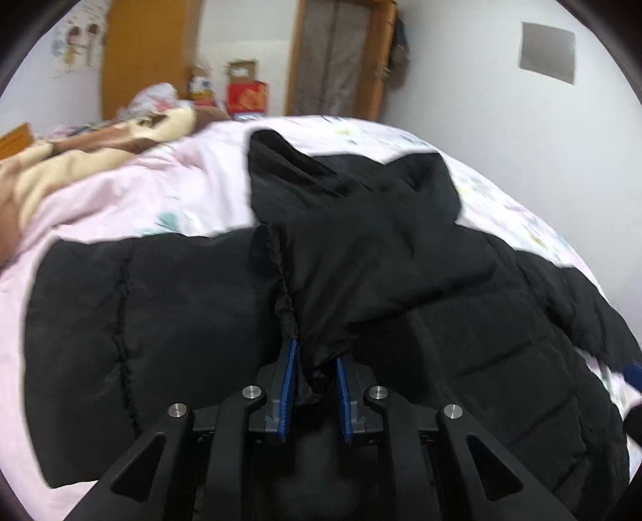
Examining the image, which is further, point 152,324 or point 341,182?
point 341,182

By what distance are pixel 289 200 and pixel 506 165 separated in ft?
4.53

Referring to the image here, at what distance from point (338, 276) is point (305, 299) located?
3.2 centimetres

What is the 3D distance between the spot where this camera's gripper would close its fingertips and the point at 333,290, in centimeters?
5.2

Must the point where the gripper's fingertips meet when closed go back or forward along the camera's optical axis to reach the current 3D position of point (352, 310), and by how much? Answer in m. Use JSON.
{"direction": "forward", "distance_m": 0.037}

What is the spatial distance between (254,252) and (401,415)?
0.519 feet

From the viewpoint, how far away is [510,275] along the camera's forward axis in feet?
0.80

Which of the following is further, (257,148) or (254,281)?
(257,148)

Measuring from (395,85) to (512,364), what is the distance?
8.491ft

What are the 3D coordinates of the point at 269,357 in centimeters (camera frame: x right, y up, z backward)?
(-3.1, -4.7, -14.3)

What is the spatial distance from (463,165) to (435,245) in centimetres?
50.2

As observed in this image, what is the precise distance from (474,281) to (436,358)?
11.2 cm

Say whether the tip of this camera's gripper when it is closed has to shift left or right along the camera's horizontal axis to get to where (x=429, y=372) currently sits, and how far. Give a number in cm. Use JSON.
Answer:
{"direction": "right", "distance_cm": 8.3}

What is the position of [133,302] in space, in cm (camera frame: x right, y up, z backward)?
(-14.0, -1.6, -14.7)

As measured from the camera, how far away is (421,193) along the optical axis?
296 millimetres

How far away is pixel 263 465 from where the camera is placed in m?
0.11

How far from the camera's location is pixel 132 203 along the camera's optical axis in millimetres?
327

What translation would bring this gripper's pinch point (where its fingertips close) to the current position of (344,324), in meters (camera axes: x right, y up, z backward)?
(0.017, 0.006, -0.030)

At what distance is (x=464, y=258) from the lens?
0.817 ft

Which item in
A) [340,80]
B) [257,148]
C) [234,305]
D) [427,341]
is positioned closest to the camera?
[234,305]

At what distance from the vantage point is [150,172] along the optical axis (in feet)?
1.25

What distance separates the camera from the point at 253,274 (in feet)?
0.57

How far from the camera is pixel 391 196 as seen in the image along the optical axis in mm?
287

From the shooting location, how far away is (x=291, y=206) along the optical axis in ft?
0.85

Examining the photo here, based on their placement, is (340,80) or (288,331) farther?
(340,80)

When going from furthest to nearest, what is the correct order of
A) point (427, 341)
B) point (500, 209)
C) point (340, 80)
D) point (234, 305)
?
1. point (340, 80)
2. point (500, 209)
3. point (427, 341)
4. point (234, 305)

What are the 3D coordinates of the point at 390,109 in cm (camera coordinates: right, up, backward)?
(70.2, 168.7, -193.5)
